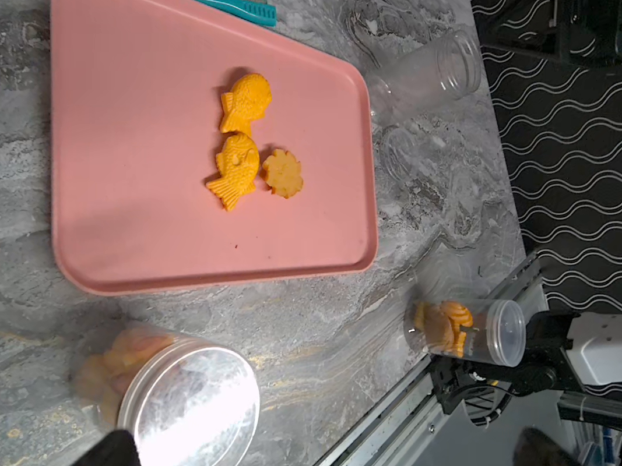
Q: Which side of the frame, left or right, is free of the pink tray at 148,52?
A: Right
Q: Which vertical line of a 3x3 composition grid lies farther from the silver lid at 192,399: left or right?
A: Right
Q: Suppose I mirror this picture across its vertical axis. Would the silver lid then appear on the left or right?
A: Right
